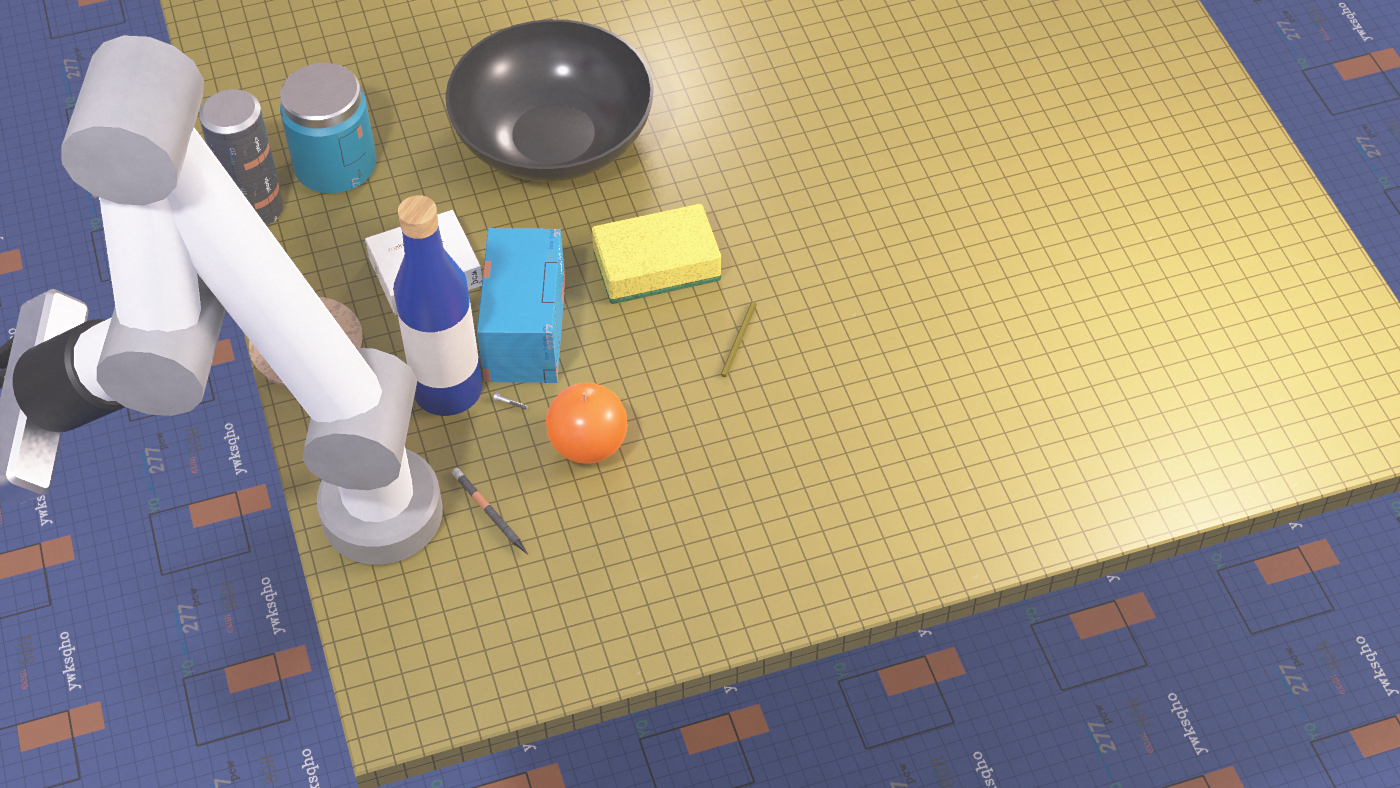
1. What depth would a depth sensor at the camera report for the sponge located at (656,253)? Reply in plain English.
The sponge located at (656,253) is at a depth of 6.4 ft.
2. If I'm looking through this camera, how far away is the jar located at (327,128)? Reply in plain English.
The jar located at (327,128) appears at a camera distance of 6.4 ft.
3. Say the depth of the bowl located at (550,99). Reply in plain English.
The distance from the camera to the bowl located at (550,99) is 6.9 ft.
